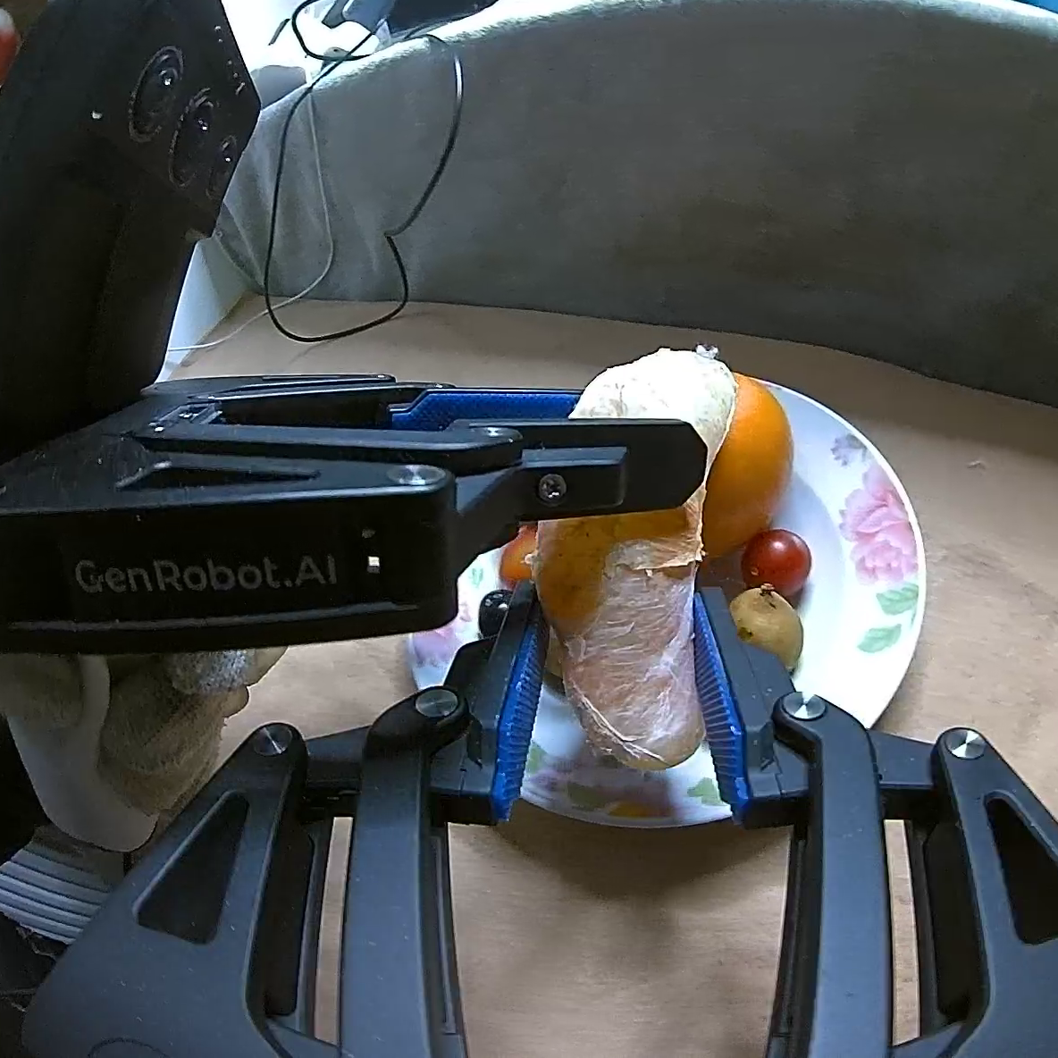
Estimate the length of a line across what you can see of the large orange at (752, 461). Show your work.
True size ≈ 5.4 cm
Endpoints: (729, 551), (771, 392)
Apparent size = √((771 - 729)² + (551 - 392)²) = 164 px
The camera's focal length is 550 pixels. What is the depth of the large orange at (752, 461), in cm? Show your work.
Distance = focal length × true size / apparent size = 550 × 5.4 / 164 = 18.1 cm
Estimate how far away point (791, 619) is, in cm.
15.6
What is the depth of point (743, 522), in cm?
17.1
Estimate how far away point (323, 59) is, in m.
0.290
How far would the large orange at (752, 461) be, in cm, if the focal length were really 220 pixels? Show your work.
Distance = focal length × true size / apparent size = 220 × 5.4 / 164 = 7.2 cm
